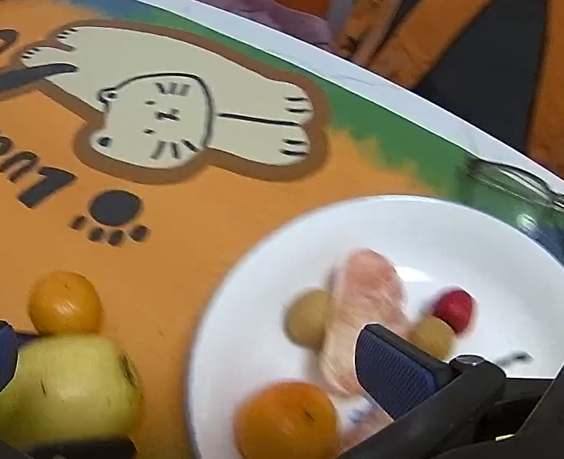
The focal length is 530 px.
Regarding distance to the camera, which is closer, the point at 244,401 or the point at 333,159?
the point at 244,401

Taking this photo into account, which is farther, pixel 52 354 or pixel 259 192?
pixel 259 192

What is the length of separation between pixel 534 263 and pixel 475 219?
1.63 inches

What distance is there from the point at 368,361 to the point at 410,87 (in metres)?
0.504

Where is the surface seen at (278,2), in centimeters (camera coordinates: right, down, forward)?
(0.5, -45.9, 101.4)

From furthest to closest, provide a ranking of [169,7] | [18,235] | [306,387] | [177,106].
[169,7]
[177,106]
[18,235]
[306,387]

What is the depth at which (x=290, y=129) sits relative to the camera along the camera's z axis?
38.6 cm

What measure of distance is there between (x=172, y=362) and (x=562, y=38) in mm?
519

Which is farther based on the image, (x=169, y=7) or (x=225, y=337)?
(x=169, y=7)

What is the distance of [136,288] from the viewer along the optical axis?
29.6cm

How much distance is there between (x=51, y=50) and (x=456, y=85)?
0.436m

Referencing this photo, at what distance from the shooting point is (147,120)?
1.294 ft

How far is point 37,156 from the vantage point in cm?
36.8

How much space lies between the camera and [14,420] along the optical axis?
187mm

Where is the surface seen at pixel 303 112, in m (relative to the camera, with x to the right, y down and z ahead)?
(0.018, -0.089, 0.402)

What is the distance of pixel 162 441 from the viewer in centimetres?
23.8

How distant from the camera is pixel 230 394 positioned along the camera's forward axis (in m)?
0.229

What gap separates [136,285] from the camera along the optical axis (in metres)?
0.298

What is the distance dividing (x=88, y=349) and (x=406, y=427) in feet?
0.560

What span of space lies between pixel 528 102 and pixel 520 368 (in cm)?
37.1

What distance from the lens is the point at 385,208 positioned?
0.934 feet

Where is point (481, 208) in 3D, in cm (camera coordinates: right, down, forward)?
(13.0, -1.2, 32.8)

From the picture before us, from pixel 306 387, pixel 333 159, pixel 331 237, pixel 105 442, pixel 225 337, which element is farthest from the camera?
pixel 333 159
